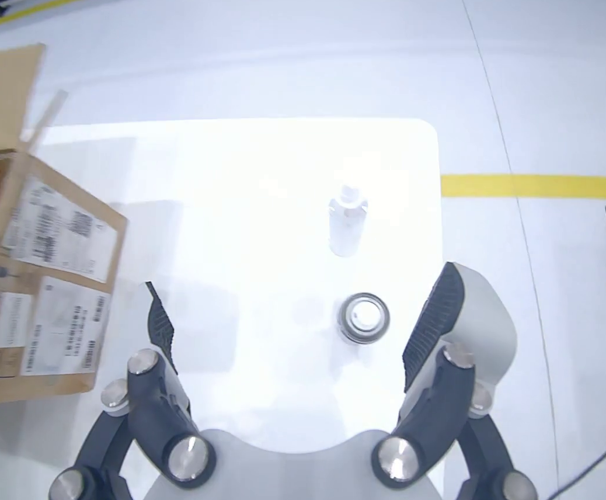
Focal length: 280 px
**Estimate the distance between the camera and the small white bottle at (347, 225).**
around 0.283 meters

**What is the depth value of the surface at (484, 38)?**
around 1.195 meters

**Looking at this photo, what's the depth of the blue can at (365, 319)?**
around 0.226 meters

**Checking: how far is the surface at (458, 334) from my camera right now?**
around 0.079 meters

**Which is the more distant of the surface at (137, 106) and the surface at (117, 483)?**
the surface at (137, 106)

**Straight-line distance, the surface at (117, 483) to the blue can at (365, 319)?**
around 0.185 meters

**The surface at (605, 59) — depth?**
around 1.090 meters

